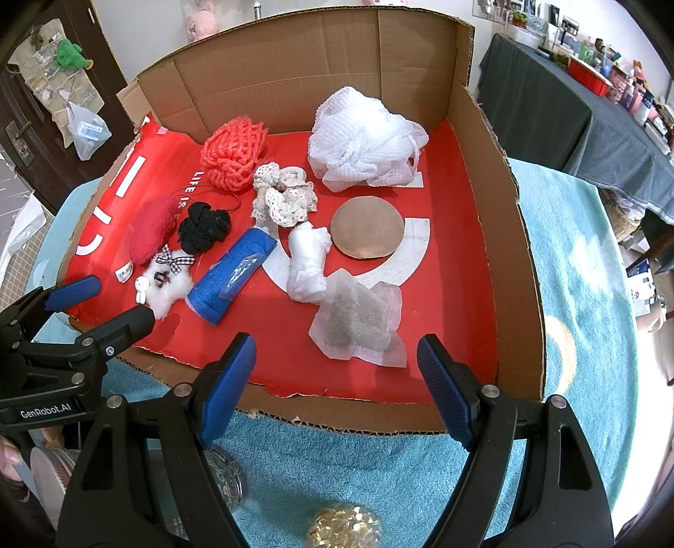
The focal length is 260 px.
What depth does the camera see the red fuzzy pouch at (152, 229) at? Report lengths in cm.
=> 18.7
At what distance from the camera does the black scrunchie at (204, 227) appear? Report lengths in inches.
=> 7.0
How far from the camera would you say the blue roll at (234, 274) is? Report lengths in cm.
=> 16.8
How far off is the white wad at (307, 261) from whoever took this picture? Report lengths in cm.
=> 15.9
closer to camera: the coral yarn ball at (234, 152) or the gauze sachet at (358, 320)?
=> gauze sachet
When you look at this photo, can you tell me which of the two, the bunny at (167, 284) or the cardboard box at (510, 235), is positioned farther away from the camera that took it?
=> bunny
